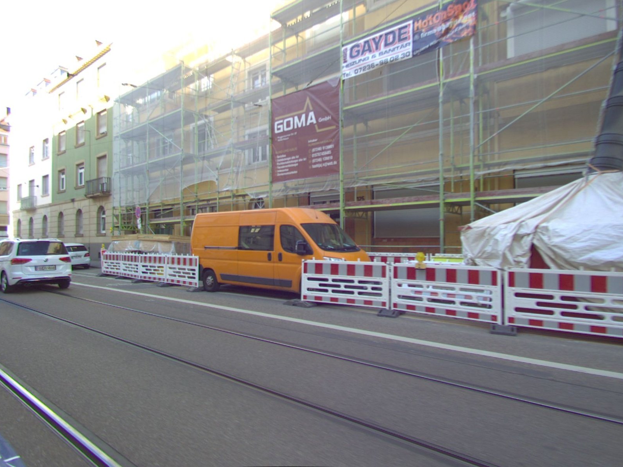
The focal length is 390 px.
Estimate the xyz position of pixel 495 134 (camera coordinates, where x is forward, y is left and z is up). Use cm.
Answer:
(939, -430, 225)

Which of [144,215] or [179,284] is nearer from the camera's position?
[179,284]

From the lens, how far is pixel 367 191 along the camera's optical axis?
13444 millimetres

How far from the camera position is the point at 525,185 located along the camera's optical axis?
10808mm

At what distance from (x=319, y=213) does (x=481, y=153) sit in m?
4.93

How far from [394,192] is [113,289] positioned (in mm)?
9941

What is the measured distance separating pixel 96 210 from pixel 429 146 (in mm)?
24173

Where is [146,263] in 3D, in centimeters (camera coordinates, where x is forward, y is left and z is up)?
(1433, 623, -110)

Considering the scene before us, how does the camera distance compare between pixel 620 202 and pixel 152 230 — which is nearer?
pixel 620 202

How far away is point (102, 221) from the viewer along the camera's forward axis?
90.1 ft

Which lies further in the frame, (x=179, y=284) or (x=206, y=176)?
(x=206, y=176)

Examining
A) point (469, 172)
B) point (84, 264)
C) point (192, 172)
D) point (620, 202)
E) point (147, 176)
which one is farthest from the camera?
point (147, 176)

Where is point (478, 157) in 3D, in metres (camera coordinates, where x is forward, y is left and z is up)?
(11.33, -4.72, 2.10)

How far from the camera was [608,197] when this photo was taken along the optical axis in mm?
6693

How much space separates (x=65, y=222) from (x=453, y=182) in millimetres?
31143

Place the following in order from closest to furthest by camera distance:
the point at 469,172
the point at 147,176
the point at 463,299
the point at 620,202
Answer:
the point at 620,202
the point at 463,299
the point at 469,172
the point at 147,176

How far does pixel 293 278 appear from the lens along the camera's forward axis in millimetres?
9644

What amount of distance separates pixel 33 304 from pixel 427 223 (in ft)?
36.7

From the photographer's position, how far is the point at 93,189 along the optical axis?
27247 millimetres

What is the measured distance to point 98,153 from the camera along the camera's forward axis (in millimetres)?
27049

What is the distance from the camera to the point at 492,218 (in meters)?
11.1

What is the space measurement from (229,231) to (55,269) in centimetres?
518

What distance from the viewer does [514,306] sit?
8.97 meters
